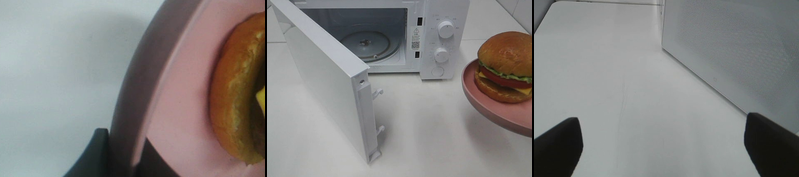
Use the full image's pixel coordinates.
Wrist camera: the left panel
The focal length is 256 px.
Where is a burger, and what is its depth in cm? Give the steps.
Pixel: (239, 99)
Edges: (244, 21), (244, 161)
Span in pixels = 161 - 21 = 140 px
Physical span ≈ 8.7 cm
Depth = focal length · physical span / span in pixels = 256 · 8.7 / 140 = 15.9 cm
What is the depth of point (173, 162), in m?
0.15
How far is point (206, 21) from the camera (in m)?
0.14
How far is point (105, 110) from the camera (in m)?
0.33
